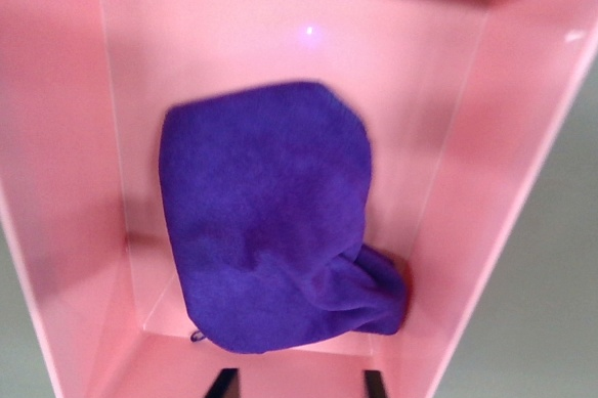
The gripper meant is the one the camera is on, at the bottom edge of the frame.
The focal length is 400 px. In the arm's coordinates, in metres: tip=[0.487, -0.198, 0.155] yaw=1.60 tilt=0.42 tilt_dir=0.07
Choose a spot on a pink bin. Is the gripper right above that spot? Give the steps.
Pink bin: at (461, 86)
Going straight down, the gripper lands at: (308, 231)
Error right in the picture ≈ 0.101 m
Error up in the picture ≈ 0.094 m
Picture right, in the arm's axes = (cos(yaw), sin(yaw)) = (cos(1.60), sin(1.60)) = (-0.029, 1.000)
Picture up, in the arm's axes = (-sin(yaw), cos(yaw)) = (-1.000, -0.029)
Move = error right × picture right + error up × picture up = 0.101 × (-0.029, 1.000) + 0.094 × (-1.000, -0.029) = (-0.097, 0.098) m
Goal = tip + move = (0.487, -0.198) + (-0.097, 0.098) = (0.390, -0.100) m
Length of the move = √((-0.097)² + 0.098²) = 0.138 m
Lined up (within 0.02 m)? 0.138 ≥ 0.02, so no
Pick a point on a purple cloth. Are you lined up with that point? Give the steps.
Purple cloth: at (264, 168)
Going straight down, the gripper lands at: (308, 231)
Error right in the picture ≈ -0.029 m
Error up in the picture ≈ 0.044 m
Picture right, in the arm's axes = (cos(yaw), sin(yaw)) = (cos(1.60), sin(1.60)) = (-0.029, 1.000)
Picture up, in the arm's axes = (-sin(yaw), cos(yaw)) = (-1.000, -0.029)
Move = error right × picture right + error up × picture up = -0.029 × (-0.029, 1.000) + 0.044 × (-1.000, -0.029) = (-0.043, -0.030) m
Goal = tip + move = (0.487, -0.198) + (-0.043, -0.030) = (0.444, -0.228) m
Length of the move = √((-0.043)² + (-0.030)²) = 0.052 m
Lined up (within 0.02 m)? 0.052 ≥ 0.02, so no
